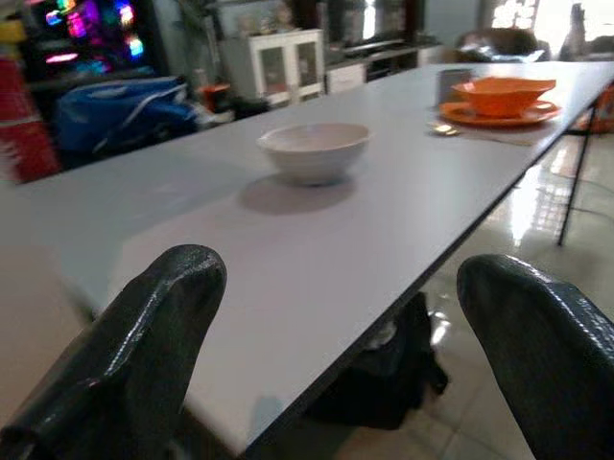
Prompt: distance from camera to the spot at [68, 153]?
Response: Approx. 85 centimeters

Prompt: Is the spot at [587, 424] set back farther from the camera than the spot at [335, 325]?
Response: No

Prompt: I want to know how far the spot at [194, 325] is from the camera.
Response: Approx. 9 centimeters

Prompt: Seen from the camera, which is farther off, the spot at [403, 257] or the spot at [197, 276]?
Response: The spot at [403, 257]

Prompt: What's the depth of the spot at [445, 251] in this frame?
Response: Approx. 36 centimeters

